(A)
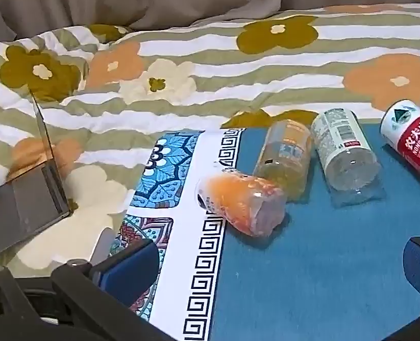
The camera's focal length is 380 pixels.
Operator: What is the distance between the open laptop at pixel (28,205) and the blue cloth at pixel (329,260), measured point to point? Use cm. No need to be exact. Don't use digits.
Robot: Seventy-one centimetres
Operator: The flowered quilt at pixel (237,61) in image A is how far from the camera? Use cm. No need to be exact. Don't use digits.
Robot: One hundred eleven centimetres
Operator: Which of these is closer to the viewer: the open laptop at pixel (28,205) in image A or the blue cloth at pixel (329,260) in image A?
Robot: The blue cloth
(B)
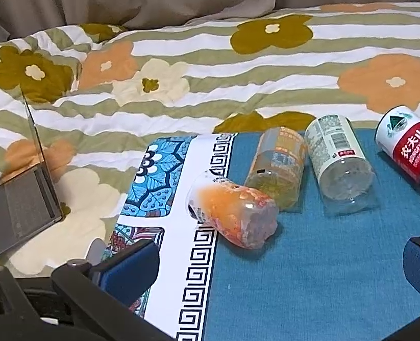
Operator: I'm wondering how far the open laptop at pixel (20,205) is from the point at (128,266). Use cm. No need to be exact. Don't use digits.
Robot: Eighty-two centimetres
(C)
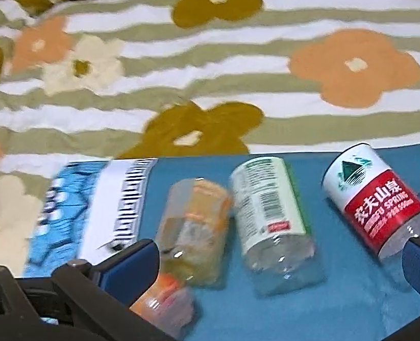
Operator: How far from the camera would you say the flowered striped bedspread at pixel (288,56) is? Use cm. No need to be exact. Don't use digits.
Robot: Eighty-two centimetres
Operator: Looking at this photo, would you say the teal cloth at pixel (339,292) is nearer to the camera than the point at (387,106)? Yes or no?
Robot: Yes
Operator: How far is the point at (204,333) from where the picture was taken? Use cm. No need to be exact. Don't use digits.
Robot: Thirty-one centimetres
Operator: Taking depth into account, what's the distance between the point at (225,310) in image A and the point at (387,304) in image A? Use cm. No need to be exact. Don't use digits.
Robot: Fifteen centimetres
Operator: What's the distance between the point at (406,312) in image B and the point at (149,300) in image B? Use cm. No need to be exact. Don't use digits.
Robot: Twenty-five centimetres
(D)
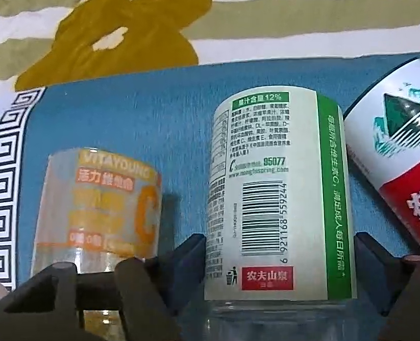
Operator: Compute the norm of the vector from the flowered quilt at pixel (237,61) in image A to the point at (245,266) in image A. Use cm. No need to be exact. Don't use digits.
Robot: Eighty-five centimetres
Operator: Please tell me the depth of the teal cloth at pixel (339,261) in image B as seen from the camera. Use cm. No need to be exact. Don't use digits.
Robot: Thirty-six centimetres
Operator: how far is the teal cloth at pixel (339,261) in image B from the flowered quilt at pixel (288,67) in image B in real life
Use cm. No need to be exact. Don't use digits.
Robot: Seventy-four centimetres
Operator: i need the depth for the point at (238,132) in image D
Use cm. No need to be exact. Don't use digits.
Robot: Fourteen centimetres
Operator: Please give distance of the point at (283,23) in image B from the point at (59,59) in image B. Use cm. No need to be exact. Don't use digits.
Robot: Eighty-four centimetres
